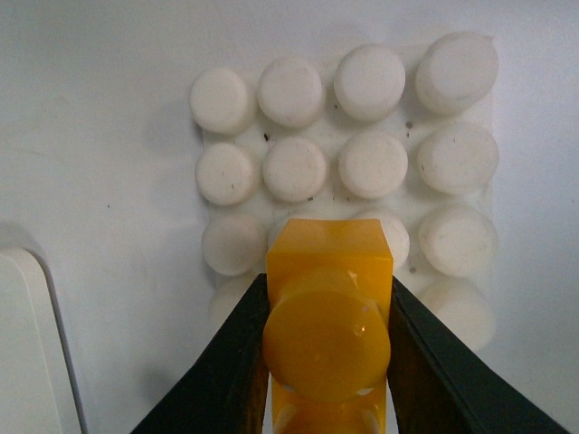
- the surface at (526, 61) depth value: 13.7cm.
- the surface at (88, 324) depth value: 21.8cm.
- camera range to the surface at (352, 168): 13.4cm.
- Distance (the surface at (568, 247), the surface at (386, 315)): 10.6cm.
